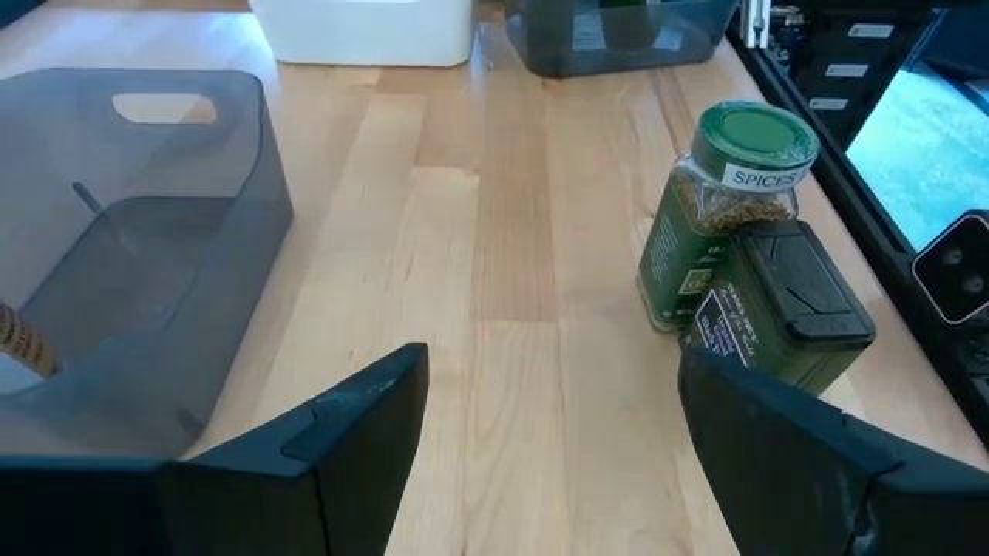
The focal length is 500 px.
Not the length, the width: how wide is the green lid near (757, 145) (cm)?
around 4.3 cm
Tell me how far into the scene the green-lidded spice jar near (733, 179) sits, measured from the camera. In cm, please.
around 18.9 cm
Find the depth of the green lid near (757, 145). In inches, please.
around 7.4 in
